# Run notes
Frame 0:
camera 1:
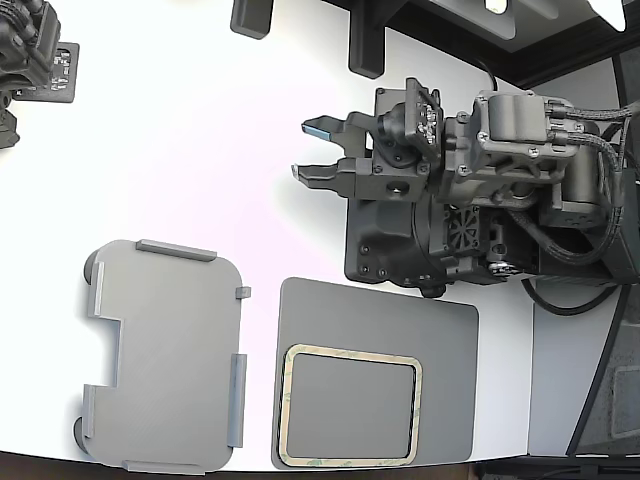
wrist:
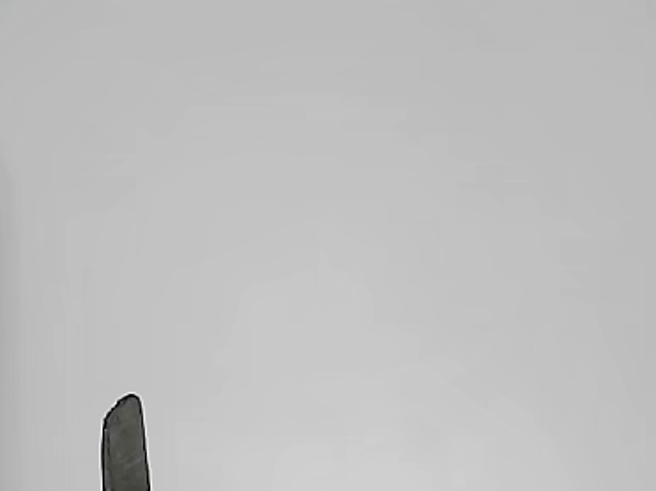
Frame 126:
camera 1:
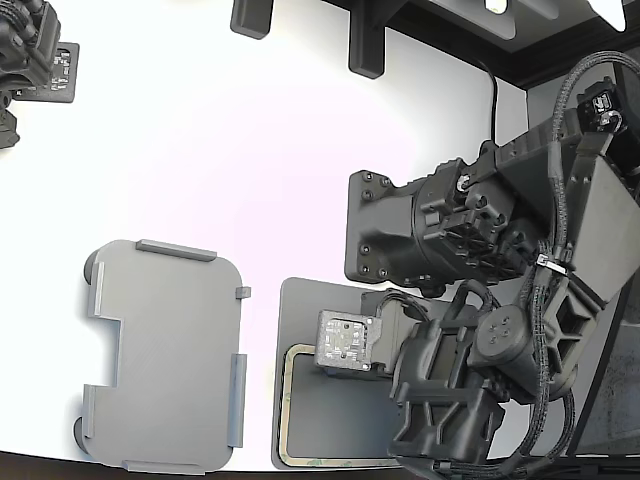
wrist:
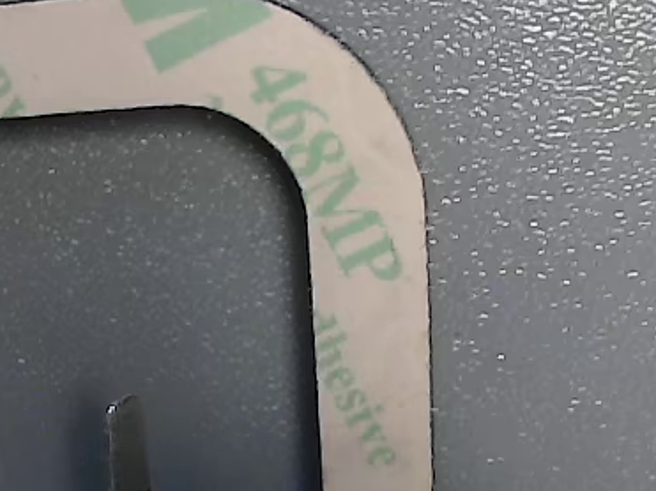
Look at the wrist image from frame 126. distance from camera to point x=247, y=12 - 11 cm
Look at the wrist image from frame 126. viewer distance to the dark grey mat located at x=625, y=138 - 12 cm
